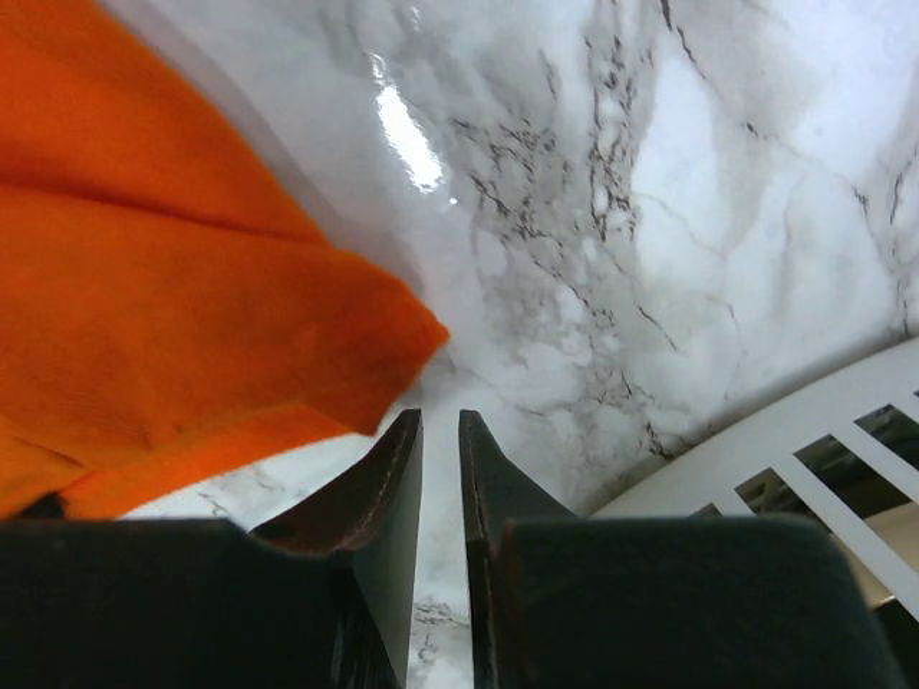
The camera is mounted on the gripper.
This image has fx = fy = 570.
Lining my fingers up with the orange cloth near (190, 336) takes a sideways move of 0.052 metres left.
